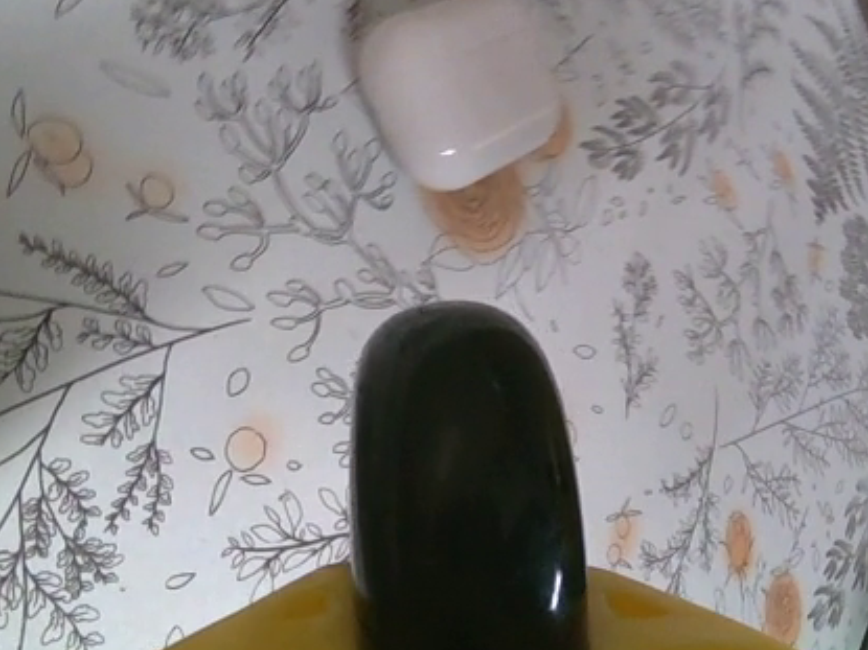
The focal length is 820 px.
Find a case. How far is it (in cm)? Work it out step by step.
Pixel: (459, 84)
Endpoints: (440, 0), (487, 174)
Apparent size = sqrt((487 - 440)^2 + (174 - 0)^2) = 180 px
Real size ≈ 4.4 cm
Depth = focal length * real size / apparent size = 820 * 4.4 / 180 = 20.0 cm
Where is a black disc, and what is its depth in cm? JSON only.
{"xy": [465, 544], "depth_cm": 6.7}
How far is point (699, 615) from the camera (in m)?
0.079
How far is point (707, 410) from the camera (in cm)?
28.6
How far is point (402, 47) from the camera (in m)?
0.193
